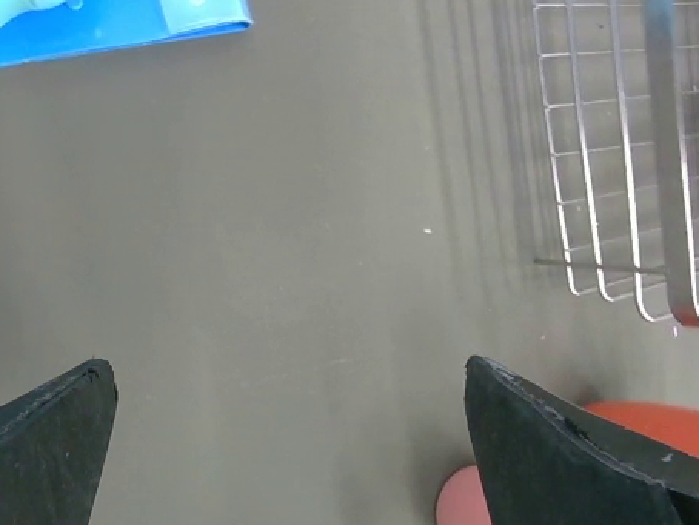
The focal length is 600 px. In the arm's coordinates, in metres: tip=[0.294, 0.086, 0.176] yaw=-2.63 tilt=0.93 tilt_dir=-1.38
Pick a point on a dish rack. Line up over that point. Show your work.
Dish rack: pixel (650, 45)
Going straight down, the gripper lands at: (161, 334)
Gap right in the image ≈ 0.214 m
Gap up in the image ≈ 0.138 m
Image right, in the arm's axes = (cos(yaw), sin(yaw)) = (cos(-2.63), sin(-2.63)) = (-0.872, -0.490)
Image up, in the arm's axes = (-sin(yaw), cos(yaw)) = (0.490, -0.872)
Move = gap right · image right + gap up · image up = 0.214 · (-0.872, -0.490) + 0.138 · (0.490, -0.872) = (-0.119, -0.225) m
Target = tip + move = (0.294, 0.086) + (-0.119, -0.225) = (0.175, -0.139) m
Distance to move = √((-0.119)² + (-0.225)²) = 0.255 m
Lined up before the move (within 0.02 m)? 0.255 ≥ 0.02, so no
